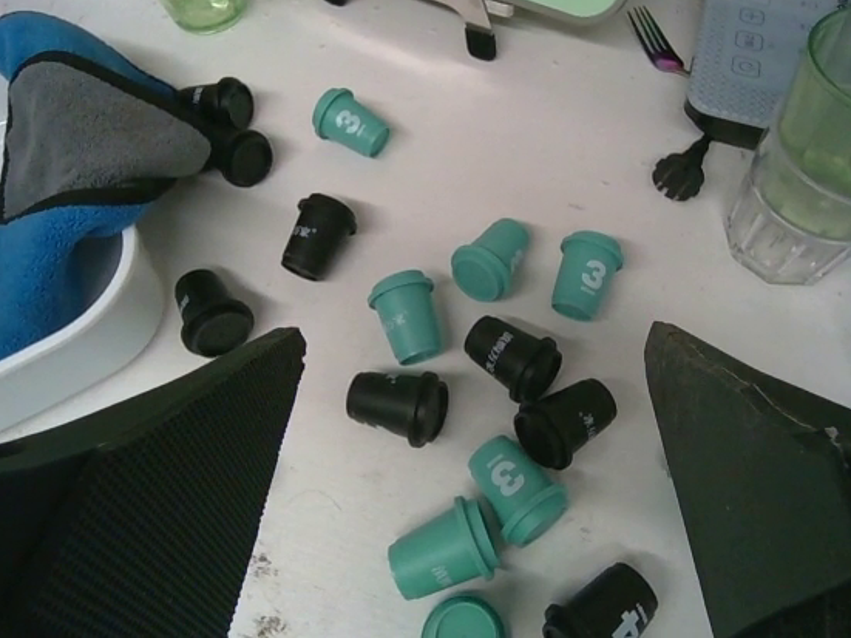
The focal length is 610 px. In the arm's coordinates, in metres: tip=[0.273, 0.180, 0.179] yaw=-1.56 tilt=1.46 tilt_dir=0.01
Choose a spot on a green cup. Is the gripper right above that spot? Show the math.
Green cup: pixel (450, 552)
Where the gripper would land: (467, 501)
Error right in the image: about -0.006 m
Error up in the image: about -0.027 m
Image right, in the arm's axes = (cos(yaw), sin(yaw)) = (cos(-1.56), sin(-1.56)) = (0.011, -1.000)
Image up, in the arm's axes = (-sin(yaw), cos(yaw)) = (1.000, 0.011)
Move = error right * image right + error up * image up = -0.006 * (0.011, -1.000) + (-0.027) * (1.000, 0.011) = (-0.027, 0.006) m
Target = tip + move = (0.273, 0.180) + (-0.027, 0.006) = (0.246, 0.186) m
Length of the move = sqrt((-0.027)^2 + 0.006^2) = 0.028 m
Lined up (within 0.02 m)? 0.028 >= 0.02, so no
